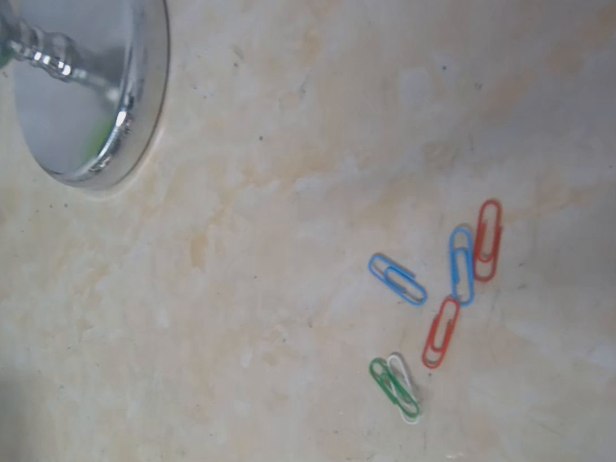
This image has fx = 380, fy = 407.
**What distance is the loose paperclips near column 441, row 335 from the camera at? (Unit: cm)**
15.3

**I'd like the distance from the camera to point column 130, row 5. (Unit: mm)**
220

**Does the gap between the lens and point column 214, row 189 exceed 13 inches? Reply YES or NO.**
NO.

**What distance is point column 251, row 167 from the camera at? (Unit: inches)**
8.0

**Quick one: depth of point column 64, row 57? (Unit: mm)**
238

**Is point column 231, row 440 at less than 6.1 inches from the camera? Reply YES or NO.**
NO.

